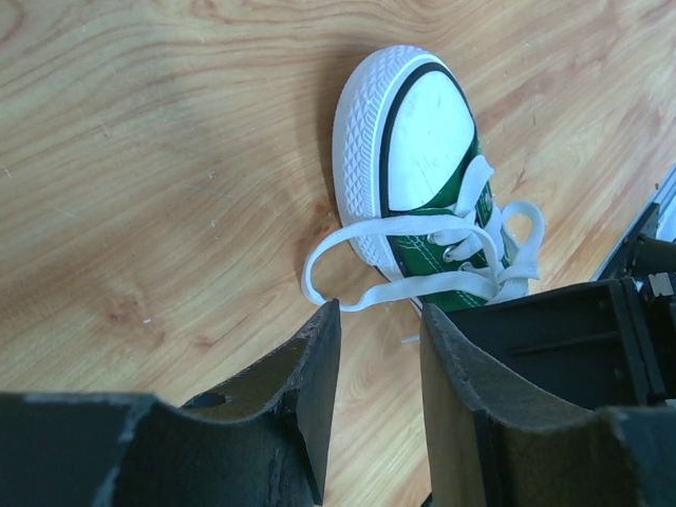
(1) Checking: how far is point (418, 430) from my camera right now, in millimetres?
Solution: ~333 mm.
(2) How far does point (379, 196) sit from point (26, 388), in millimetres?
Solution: ~143 mm.
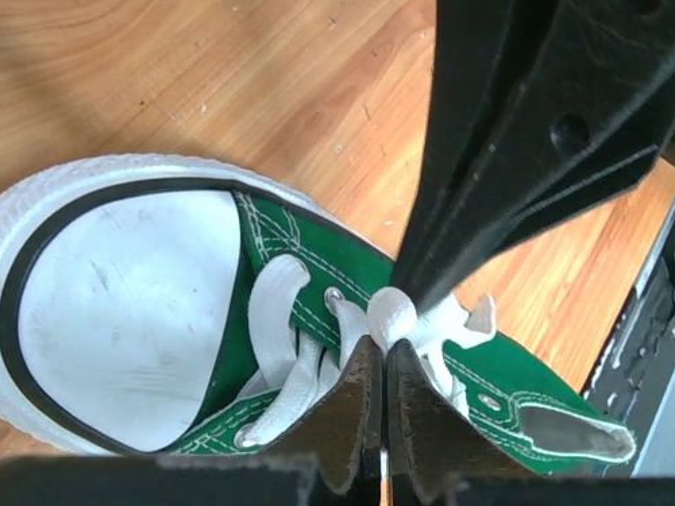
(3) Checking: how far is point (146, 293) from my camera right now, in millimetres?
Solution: ~141 mm.
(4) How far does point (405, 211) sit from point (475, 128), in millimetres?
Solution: ~130 mm.
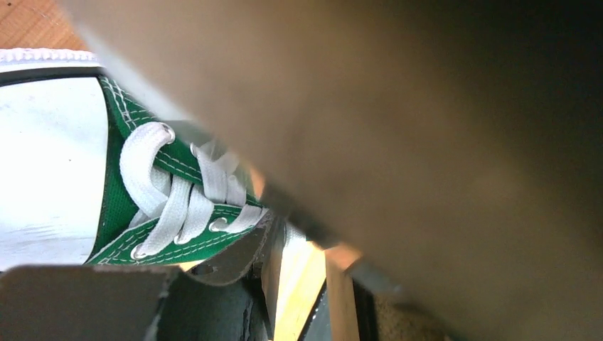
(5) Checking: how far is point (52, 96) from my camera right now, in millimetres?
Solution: ~97 mm.
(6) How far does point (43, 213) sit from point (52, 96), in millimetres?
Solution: ~37 mm.
